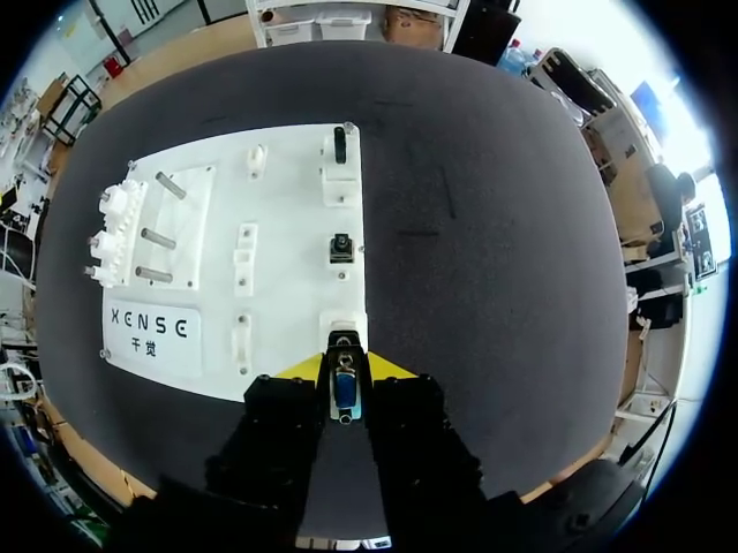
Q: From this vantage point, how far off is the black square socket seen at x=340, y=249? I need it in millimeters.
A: Roughly 166 mm.
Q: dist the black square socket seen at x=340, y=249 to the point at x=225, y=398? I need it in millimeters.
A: Roughly 156 mm.
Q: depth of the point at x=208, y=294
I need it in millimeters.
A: Roughly 176 mm.
